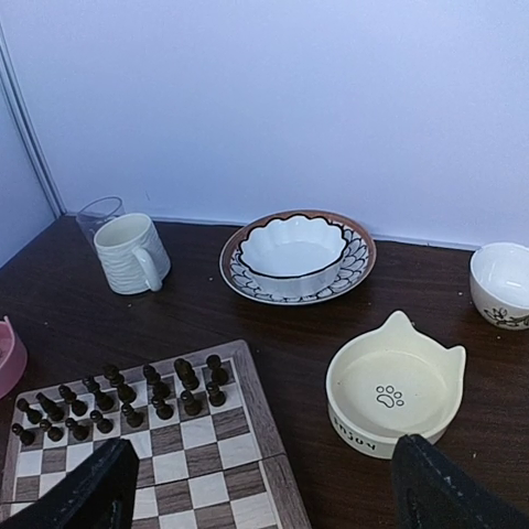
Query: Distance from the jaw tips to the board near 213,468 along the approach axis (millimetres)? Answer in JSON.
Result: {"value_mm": 125}
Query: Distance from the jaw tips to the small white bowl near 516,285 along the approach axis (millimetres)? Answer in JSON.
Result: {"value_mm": 279}
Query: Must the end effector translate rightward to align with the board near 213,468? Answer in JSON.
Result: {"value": false}
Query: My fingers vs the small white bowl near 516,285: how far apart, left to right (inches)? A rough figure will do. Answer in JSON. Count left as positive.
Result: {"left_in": -12}
